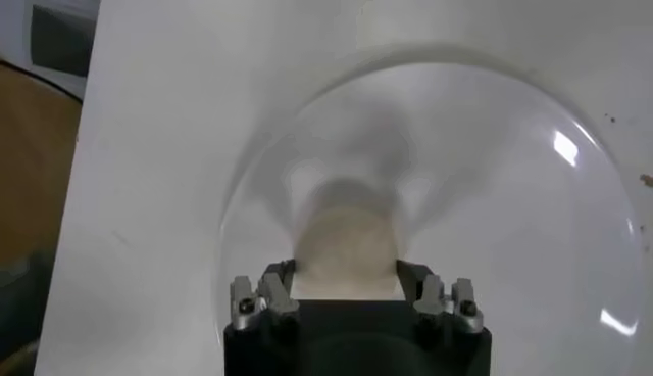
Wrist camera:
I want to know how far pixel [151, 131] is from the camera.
25.3 centimeters
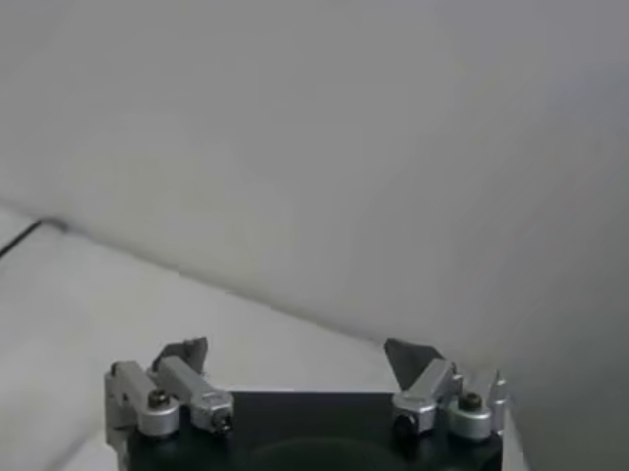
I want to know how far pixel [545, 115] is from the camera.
44.1 centimeters
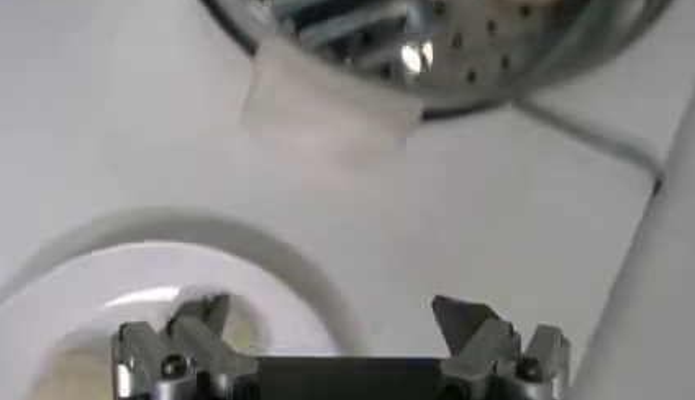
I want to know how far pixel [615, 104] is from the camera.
51.4 centimeters
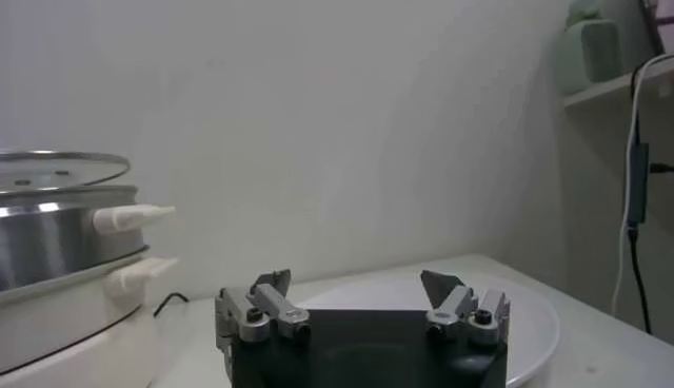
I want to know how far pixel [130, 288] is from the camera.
32.3 centimeters
